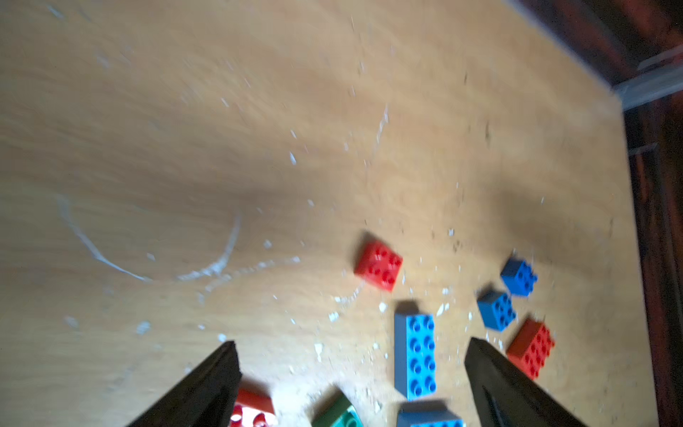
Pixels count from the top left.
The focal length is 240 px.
Compared with the dark blue square brick at pixel (494, 304), is the glossy red square brick at pixel (378, 267) further right or left in the photo?
left
is the dark blue square brick at pixel (494, 304) more than 2 cm across
Return a boolean.
True
Looking at the gripper camera image, is the glossy red square brick at pixel (378, 267) narrower than 2 cm? Return a boolean.
False
